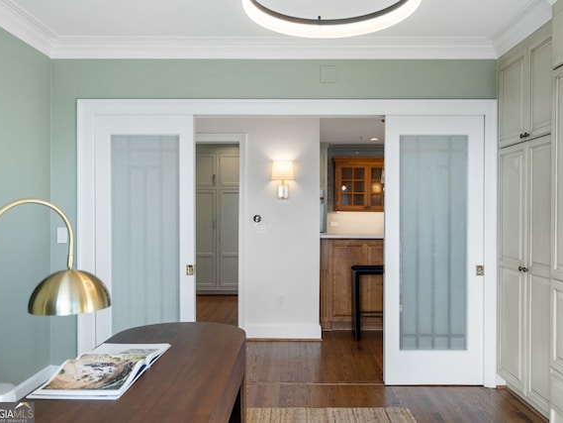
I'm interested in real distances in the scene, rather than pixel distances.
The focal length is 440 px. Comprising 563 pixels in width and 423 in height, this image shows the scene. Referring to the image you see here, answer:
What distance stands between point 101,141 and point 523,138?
9.88ft

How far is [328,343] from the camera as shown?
4.47 metres

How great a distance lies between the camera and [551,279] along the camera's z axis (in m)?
2.45

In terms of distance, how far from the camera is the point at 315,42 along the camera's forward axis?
128 inches

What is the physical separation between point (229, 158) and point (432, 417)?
5049 millimetres

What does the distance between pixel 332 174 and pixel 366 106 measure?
4280 mm

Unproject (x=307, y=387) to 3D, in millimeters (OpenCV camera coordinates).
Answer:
(196, 1340, 3365)

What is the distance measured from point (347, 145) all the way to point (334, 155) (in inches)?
10.9

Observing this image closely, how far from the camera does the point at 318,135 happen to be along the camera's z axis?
4620 millimetres

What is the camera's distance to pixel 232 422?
2189 mm

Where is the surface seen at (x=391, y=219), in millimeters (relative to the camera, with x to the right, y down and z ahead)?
(830, 60, 3330)

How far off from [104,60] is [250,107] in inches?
45.7

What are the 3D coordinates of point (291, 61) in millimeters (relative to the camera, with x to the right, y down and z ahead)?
(75, -1130, 3347)

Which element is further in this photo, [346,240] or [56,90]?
[346,240]

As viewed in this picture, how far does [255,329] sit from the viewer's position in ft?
15.1

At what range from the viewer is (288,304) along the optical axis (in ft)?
15.2

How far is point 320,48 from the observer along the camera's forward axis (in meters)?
3.29

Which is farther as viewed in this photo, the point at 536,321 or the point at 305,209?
the point at 305,209

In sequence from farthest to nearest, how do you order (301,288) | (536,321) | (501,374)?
1. (301,288)
2. (501,374)
3. (536,321)

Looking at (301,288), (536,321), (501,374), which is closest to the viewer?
(536,321)

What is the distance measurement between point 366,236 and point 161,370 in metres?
3.49

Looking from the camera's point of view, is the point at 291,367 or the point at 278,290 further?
the point at 278,290

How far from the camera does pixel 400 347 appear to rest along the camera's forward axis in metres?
3.36
